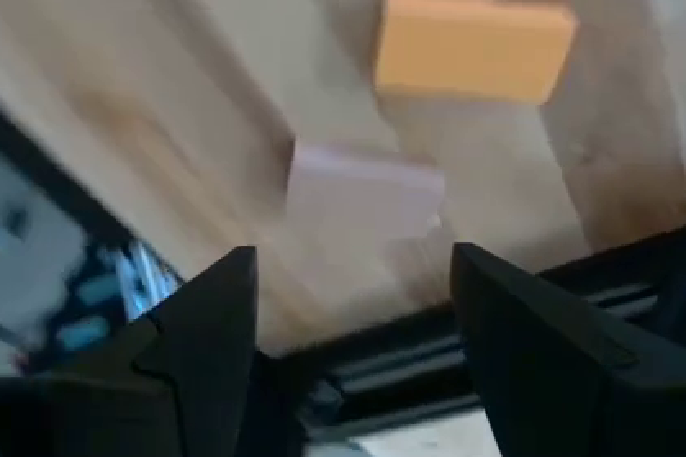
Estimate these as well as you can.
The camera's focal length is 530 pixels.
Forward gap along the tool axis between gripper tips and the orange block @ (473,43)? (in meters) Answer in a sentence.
The remaining forward travel before the fingers are even with the orange block @ (473,43) is 0.084 m.
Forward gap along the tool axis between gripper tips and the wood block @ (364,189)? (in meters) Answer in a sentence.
The remaining forward travel before the fingers are even with the wood block @ (364,189) is 0.119 m.
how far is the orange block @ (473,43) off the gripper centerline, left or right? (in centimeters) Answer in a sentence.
With respect to the gripper tips, the lateral displacement of the orange block @ (473,43) is 4.4 cm right.
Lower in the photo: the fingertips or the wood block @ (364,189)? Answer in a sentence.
In the photo, the fingertips appear lower than the wood block @ (364,189).
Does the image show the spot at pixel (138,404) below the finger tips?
Yes.
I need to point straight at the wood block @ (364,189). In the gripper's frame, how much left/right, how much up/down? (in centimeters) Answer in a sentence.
Aligning the claw with the wood block @ (364,189) in the tool frame takes 1.3 cm right and 3.2 cm down.
